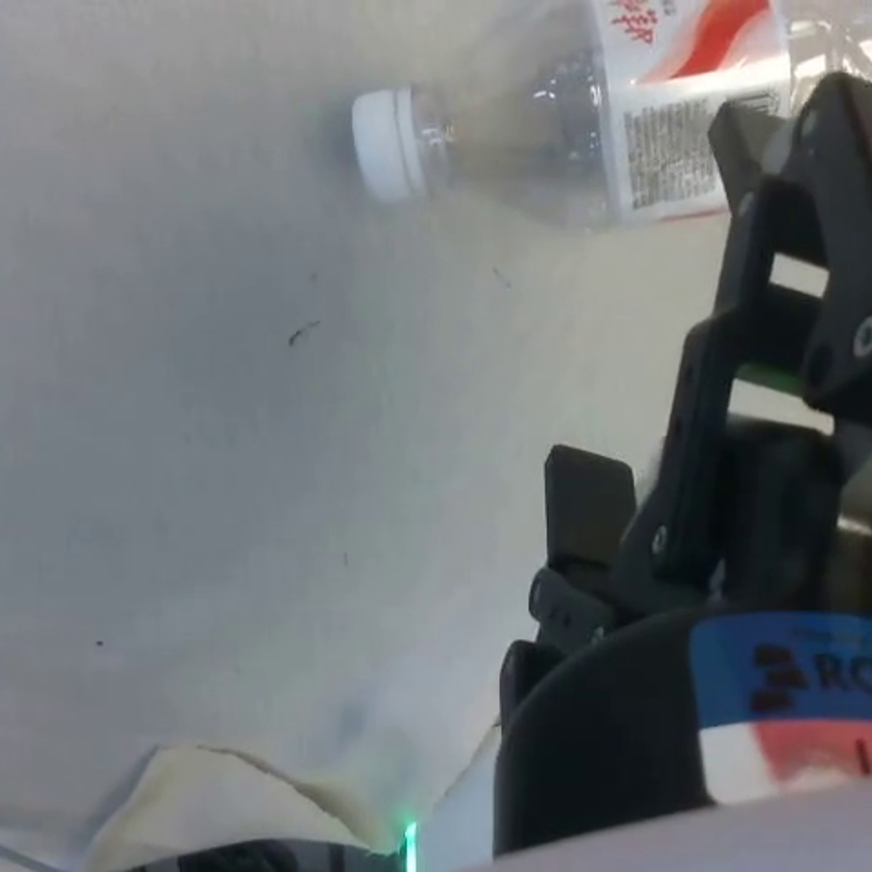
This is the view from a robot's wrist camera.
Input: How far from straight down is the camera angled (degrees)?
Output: Approx. 41 degrees.
